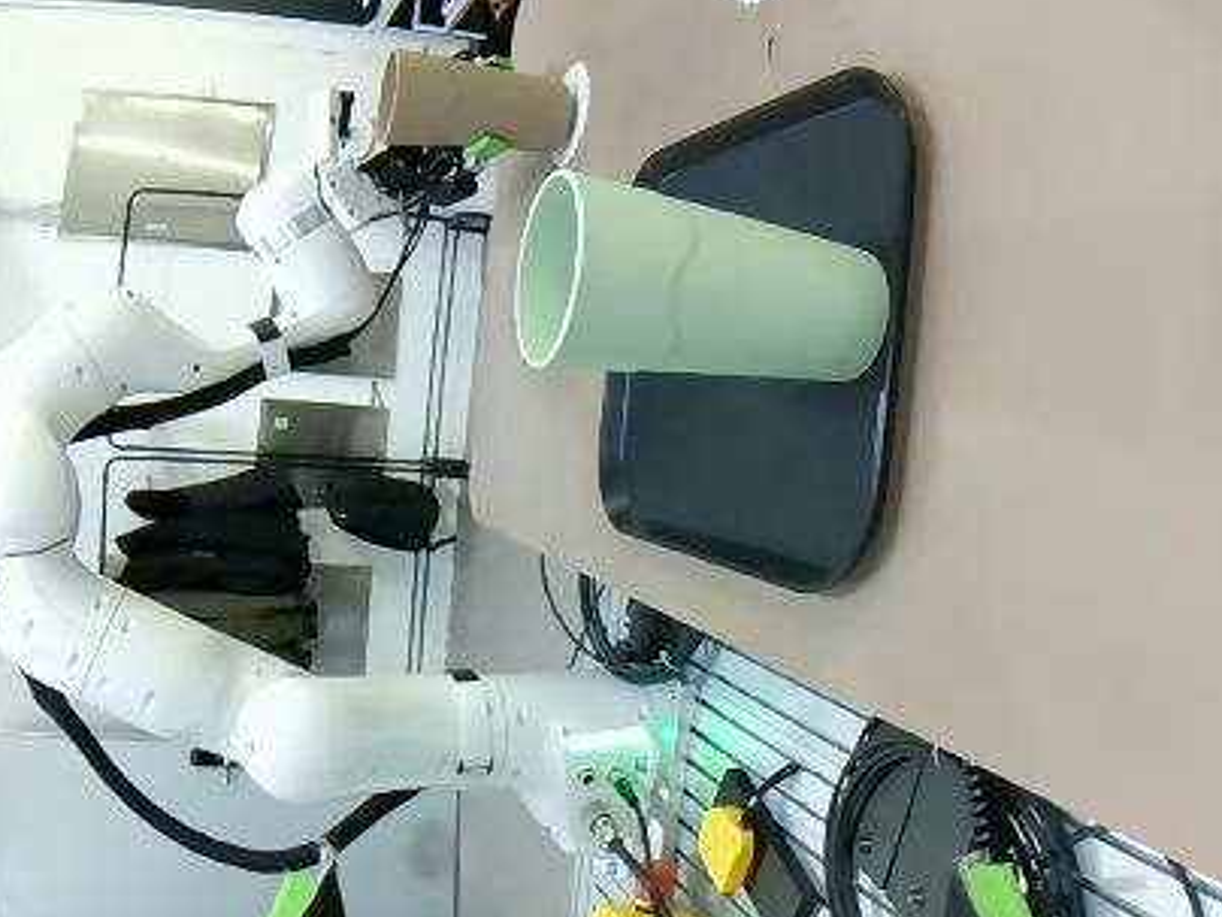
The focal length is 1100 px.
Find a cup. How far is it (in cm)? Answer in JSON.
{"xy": [636, 276], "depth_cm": 43.4}
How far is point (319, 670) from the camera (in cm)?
441.9
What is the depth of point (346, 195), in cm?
98.6
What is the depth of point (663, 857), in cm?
98.9
